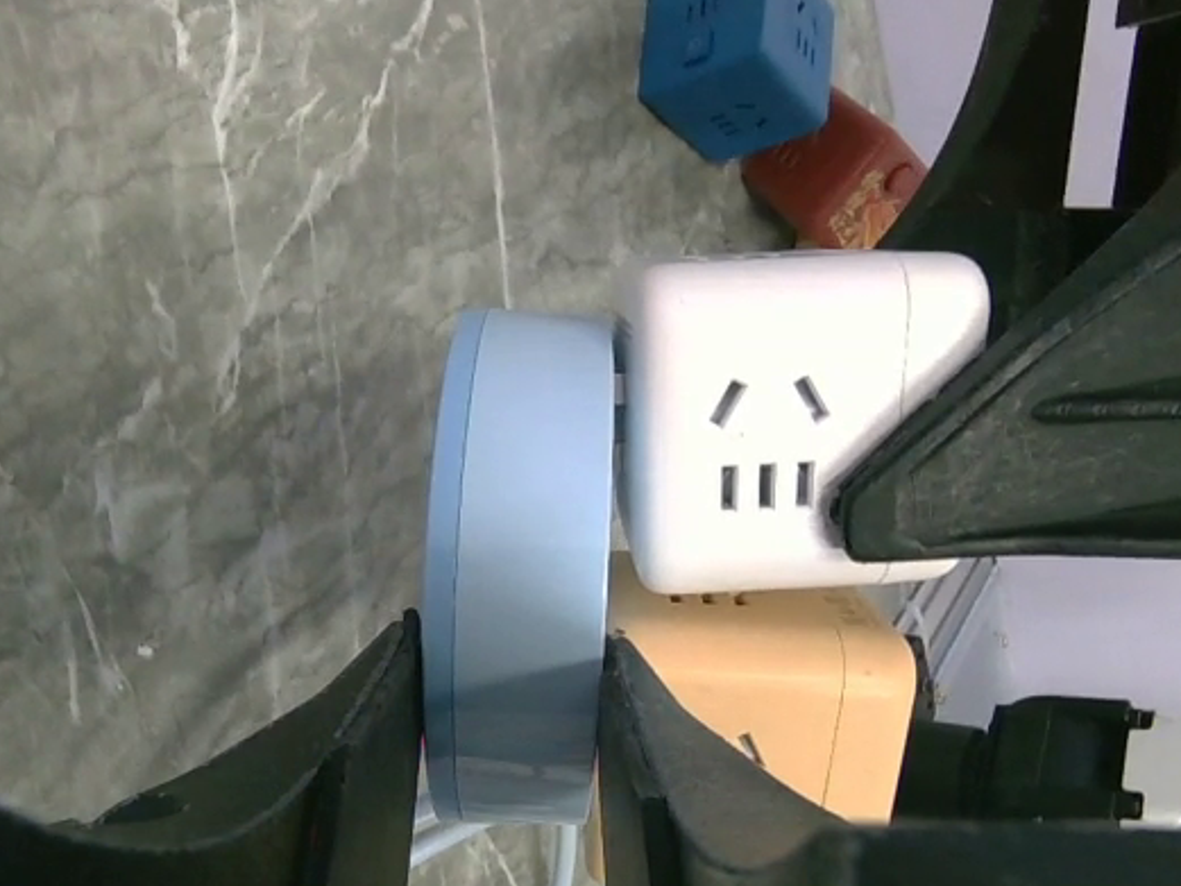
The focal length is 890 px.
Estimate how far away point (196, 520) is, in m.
0.235
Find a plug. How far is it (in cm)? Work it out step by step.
Location: (771, 368)
Edges: (804, 252), (804, 585)
Apparent size = 585 - 252 = 333 px
Physical size ≈ 5.5 cm
Depth = focal length · physical size / apparent size = 890 · 5.5 / 333 = 14.7 cm
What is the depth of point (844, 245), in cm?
42.6
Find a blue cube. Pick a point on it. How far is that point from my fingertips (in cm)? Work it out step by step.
Where the fingertips would meet: at (514, 650), depth ≈ 14.9 cm
Blue cube: at (731, 64), depth ≈ 34.9 cm
Ahead = object depth - fingertip depth = 34.9 - 14.9 = 20.0 cm
Right of the fingertips ≈ 7.8 cm
Down from the fingertips ≈ -20.8 cm
Straight-line distance = √(ahead² + right² + down²) = √(20.0² + 7.8² + (-20.8)²) = 29.9 cm
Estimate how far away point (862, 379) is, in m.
0.140
